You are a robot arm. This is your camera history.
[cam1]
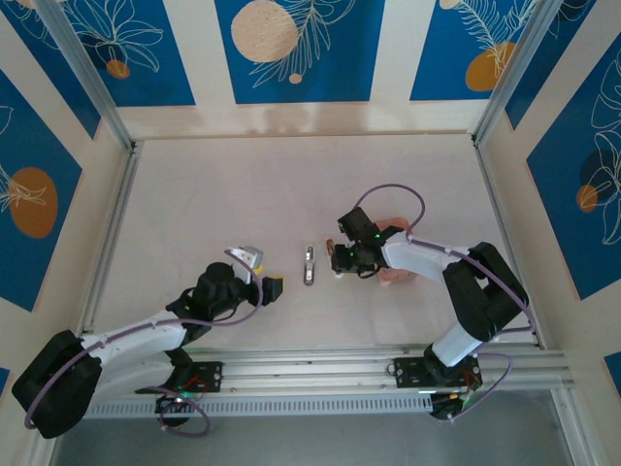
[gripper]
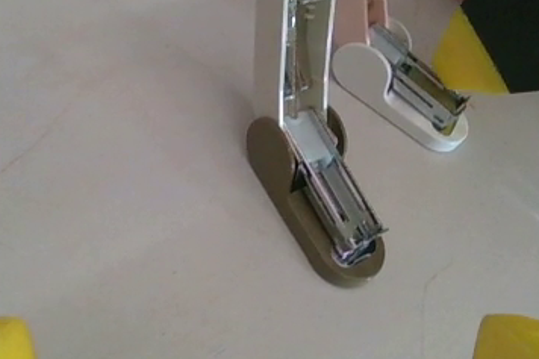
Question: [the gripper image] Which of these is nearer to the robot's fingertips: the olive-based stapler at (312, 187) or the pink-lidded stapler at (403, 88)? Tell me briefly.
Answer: closer: the olive-based stapler

